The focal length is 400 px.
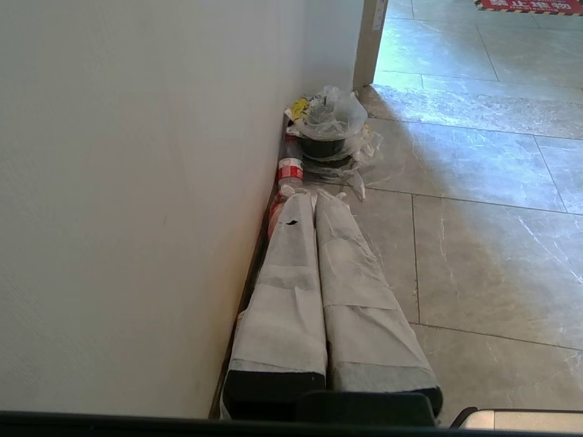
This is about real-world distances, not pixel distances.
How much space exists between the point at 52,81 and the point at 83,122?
1.32 inches

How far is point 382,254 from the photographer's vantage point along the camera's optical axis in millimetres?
969

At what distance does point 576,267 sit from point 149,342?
1002 millimetres

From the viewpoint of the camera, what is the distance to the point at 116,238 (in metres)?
0.295

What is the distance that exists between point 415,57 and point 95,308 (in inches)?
69.96

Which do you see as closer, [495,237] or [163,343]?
[163,343]

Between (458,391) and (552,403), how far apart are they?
0.174 meters

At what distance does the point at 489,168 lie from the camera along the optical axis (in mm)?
1213

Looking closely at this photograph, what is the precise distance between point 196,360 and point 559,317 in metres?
0.781

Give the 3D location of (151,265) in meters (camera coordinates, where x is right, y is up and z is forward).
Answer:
(-0.132, -0.044, 0.363)

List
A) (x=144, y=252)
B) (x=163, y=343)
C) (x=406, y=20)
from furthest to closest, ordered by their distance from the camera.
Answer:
(x=406, y=20)
(x=163, y=343)
(x=144, y=252)

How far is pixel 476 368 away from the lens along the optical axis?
779mm

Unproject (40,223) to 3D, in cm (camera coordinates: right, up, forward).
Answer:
(-14.0, -0.3, 21.3)

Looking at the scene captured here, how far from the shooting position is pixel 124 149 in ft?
0.954

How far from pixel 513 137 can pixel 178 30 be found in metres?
1.285

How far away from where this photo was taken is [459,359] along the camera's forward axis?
789 mm

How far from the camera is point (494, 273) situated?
3.082ft

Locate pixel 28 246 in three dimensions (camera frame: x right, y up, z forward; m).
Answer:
(-0.143, -0.015, 0.207)

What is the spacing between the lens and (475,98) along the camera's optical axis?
150.1 centimetres

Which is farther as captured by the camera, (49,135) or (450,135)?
(450,135)

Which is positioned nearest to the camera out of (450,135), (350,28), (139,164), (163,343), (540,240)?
(139,164)

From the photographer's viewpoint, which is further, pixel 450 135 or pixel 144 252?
pixel 450 135

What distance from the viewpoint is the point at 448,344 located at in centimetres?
81.1
